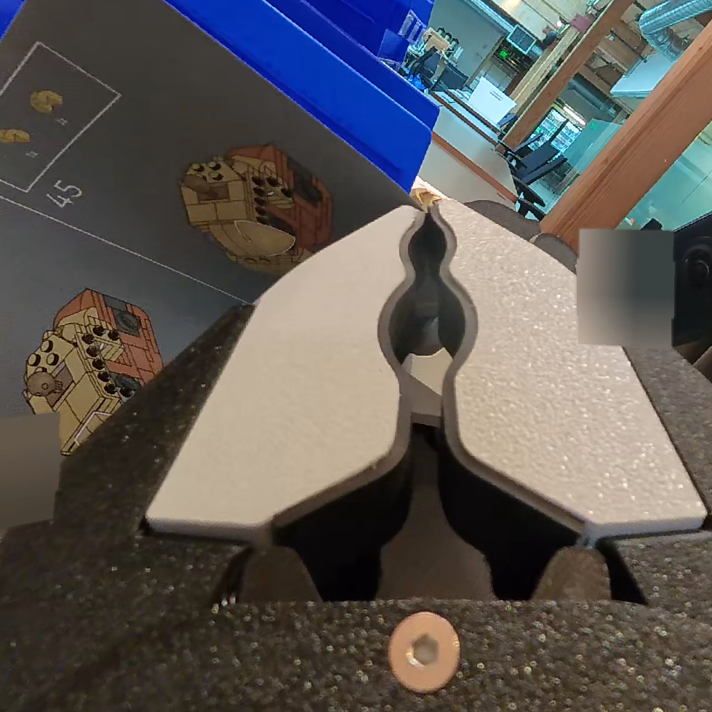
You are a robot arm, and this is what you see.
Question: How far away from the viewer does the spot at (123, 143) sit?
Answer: Its depth is about 13.6 centimeters.

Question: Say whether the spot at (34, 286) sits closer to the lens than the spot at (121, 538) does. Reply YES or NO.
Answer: NO.

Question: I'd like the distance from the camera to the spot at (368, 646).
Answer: I'd estimate 5.6 centimeters.

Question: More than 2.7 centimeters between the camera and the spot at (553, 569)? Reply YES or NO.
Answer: YES.

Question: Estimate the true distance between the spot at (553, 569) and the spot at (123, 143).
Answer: Straight line: 12.6 centimeters.

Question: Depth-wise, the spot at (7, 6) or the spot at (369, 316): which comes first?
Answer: Pretty sure it's the spot at (369, 316).

